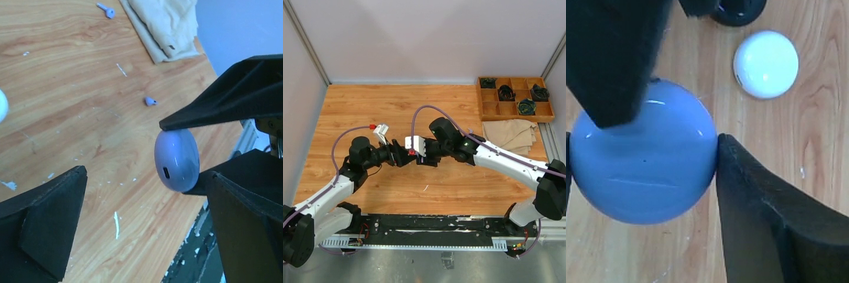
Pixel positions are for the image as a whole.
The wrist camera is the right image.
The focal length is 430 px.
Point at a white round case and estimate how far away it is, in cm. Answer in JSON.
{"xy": [765, 64], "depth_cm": 30.7}
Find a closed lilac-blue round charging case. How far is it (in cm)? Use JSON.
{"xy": [644, 158], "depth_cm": 13.1}
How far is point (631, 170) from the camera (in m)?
0.13
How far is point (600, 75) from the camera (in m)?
0.10
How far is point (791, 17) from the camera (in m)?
0.34
